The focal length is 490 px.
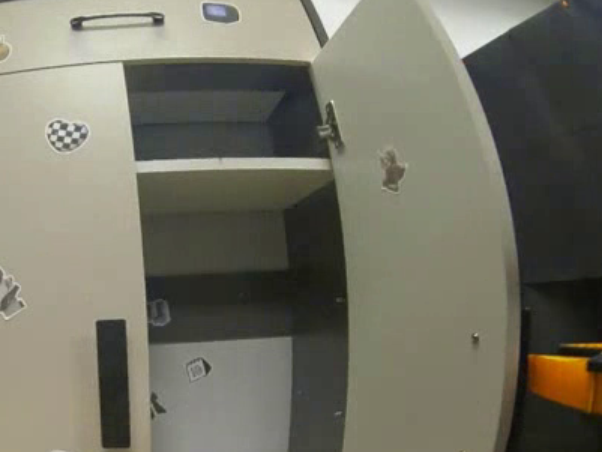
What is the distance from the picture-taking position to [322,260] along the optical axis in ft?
2.119

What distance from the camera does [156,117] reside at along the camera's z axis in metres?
0.727

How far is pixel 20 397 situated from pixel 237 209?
1.532 ft

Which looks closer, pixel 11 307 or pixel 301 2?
pixel 11 307

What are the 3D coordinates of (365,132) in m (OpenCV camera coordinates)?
(0.071, -0.104, 0.478)

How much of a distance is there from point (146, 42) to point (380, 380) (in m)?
0.484

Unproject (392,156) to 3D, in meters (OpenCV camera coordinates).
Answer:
(0.088, -0.071, 0.435)

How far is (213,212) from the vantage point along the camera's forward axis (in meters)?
0.777

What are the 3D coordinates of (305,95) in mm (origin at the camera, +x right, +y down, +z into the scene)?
(20, -189, 614)

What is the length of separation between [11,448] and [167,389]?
1.107 feet

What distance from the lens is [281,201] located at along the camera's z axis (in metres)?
0.726

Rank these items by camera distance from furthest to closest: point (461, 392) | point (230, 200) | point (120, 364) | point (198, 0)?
1. point (230, 200)
2. point (198, 0)
3. point (120, 364)
4. point (461, 392)

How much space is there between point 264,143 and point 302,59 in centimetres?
27.5

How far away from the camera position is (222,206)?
2.391ft

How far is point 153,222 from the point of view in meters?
0.741

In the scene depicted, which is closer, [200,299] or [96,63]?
[96,63]

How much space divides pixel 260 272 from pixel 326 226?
0.212 metres

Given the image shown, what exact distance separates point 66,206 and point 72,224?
0.023 metres

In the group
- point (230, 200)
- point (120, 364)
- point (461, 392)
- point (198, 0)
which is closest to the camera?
point (461, 392)

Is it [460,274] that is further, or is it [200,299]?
[200,299]

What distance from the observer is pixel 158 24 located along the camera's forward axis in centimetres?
53.4

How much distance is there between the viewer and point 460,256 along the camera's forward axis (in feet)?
1.149

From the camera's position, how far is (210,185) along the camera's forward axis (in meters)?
0.593
